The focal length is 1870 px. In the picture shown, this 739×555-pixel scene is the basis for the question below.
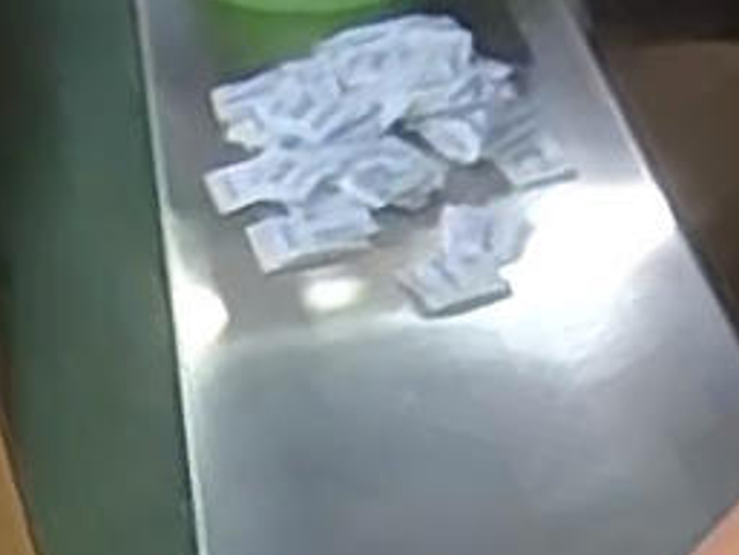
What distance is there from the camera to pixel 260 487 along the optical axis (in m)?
0.713

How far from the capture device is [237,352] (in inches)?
30.39

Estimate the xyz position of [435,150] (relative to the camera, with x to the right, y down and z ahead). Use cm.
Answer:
(3.2, -6.1, 90.2)

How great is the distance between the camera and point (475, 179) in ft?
2.916

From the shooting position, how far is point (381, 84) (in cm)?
94.2

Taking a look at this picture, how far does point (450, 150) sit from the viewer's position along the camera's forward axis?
2.956ft

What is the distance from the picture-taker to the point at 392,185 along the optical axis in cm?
88.4

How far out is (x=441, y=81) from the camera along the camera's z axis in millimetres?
942

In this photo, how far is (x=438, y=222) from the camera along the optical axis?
2.819ft

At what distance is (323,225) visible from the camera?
86.1 cm
